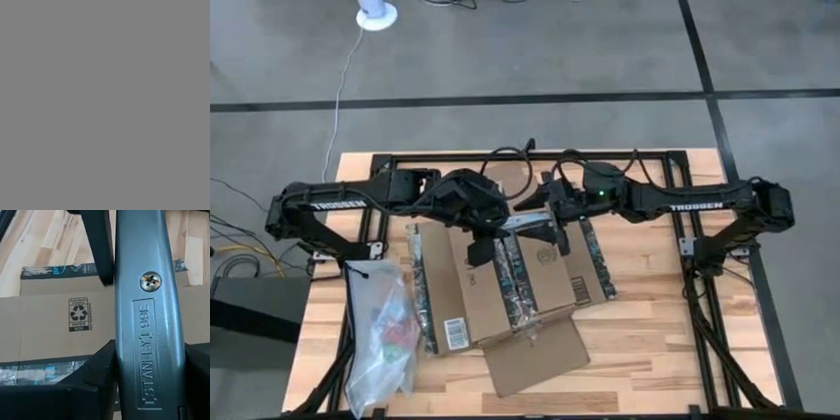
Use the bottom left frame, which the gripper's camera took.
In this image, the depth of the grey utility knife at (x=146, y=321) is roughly 3.2 in.
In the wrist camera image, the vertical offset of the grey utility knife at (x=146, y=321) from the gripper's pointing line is 1.0 in up.
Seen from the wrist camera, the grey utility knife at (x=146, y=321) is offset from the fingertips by 0.1 in to the left.
